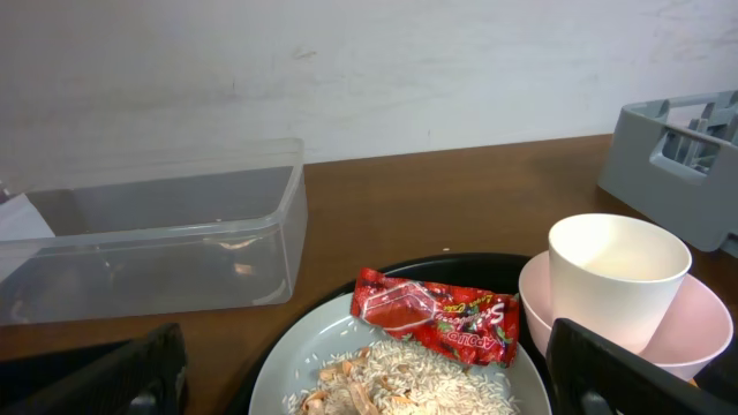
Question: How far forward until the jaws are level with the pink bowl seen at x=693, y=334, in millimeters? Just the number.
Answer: 112

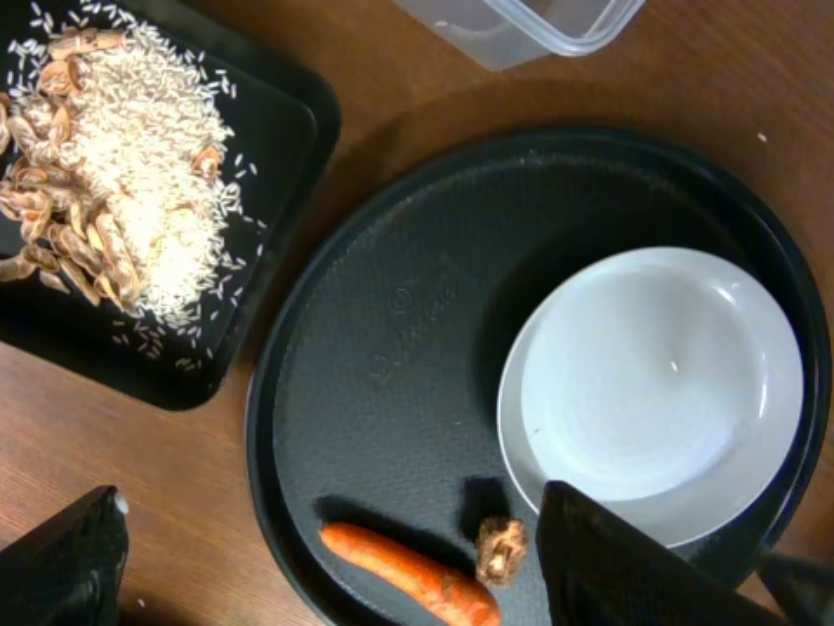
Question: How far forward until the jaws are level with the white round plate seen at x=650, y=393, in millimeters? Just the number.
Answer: 229

